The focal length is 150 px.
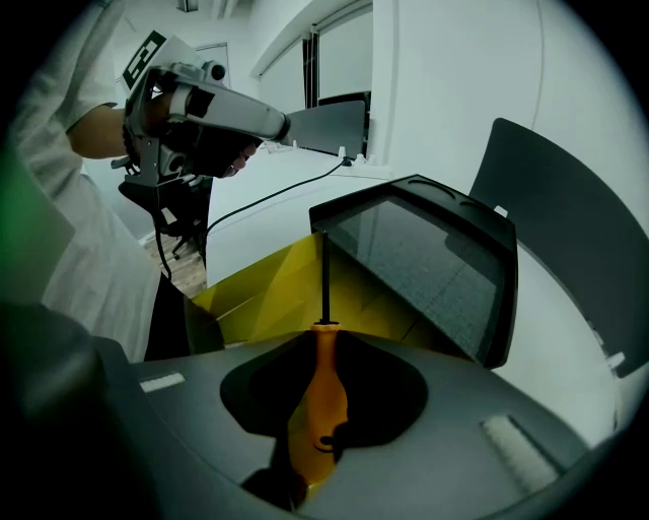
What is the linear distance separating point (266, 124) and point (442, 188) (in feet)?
0.936

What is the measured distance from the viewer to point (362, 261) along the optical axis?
131 mm

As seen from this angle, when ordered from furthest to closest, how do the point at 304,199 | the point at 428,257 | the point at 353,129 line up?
the point at 353,129 → the point at 304,199 → the point at 428,257

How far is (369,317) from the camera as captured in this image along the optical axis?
152 millimetres

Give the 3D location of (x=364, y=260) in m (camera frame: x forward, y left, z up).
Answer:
(0.132, -0.033, -0.002)

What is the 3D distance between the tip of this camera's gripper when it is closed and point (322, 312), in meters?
0.014

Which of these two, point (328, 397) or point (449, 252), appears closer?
point (328, 397)

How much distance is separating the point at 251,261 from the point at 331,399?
0.197 m

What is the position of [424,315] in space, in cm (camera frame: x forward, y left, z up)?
(9.4, -6.9, -4.1)

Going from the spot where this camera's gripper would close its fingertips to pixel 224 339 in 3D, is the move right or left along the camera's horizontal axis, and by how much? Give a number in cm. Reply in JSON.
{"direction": "left", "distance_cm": 10.2}

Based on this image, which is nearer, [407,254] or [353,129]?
[407,254]

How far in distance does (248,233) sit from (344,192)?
0.250m

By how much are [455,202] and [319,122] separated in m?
0.822

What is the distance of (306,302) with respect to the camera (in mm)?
167

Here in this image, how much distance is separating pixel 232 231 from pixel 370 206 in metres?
0.256

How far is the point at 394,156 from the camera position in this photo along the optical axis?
1.704ft

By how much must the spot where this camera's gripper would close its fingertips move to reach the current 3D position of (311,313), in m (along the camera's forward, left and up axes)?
(0.053, 0.009, -0.007)

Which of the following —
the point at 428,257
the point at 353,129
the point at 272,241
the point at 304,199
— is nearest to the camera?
the point at 428,257

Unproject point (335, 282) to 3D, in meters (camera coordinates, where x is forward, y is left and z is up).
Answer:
(0.182, -0.010, -0.030)

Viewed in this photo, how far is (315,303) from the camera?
0.167m

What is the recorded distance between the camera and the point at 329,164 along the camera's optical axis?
0.588 m

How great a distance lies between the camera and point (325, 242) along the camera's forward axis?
12.6 cm

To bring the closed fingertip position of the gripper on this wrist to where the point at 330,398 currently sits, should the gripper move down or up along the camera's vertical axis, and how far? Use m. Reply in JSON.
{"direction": "down", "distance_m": 0.055}

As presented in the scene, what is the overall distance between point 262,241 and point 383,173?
42.7 cm

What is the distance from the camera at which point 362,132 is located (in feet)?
1.641

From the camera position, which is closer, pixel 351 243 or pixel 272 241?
pixel 351 243

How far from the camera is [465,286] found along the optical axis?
4.13 inches
